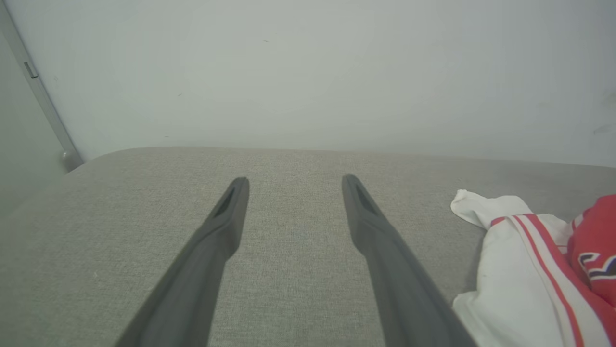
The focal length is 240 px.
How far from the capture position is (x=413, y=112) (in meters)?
0.553

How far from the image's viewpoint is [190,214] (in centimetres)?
26.7

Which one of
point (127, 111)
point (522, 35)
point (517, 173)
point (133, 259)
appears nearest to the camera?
point (133, 259)

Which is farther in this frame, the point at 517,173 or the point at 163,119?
the point at 163,119

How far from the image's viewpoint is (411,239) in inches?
9.54

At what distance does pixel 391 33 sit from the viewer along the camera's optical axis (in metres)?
0.473

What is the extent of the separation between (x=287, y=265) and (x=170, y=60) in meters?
0.522

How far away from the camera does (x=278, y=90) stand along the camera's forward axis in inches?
21.11

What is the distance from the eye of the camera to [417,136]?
585 mm

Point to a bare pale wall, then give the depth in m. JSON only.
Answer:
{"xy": [308, 72], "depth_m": 0.515}

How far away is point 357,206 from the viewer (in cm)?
8.5

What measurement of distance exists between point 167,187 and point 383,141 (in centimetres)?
48.0

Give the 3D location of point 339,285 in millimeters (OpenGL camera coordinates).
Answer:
(29, -101, -199)

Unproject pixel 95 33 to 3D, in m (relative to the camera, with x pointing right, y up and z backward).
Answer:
(-0.454, 0.286, -0.486)

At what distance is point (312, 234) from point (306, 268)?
4.0cm

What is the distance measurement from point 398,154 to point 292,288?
31.2cm

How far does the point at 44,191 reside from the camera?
310 millimetres

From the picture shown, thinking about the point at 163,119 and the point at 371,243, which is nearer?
the point at 371,243
